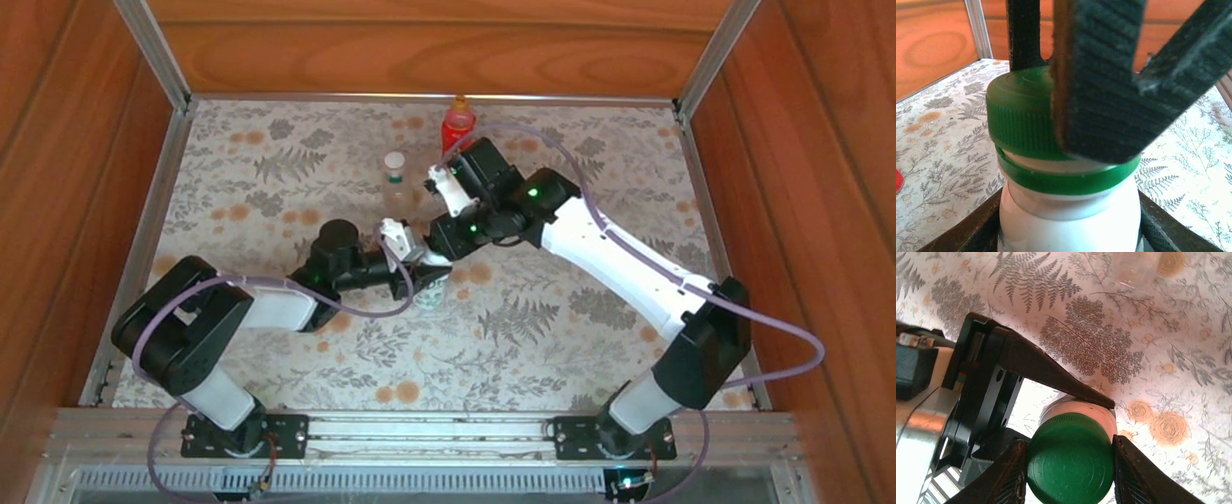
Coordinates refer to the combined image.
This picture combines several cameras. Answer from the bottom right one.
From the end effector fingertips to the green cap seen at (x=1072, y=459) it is 9mm.
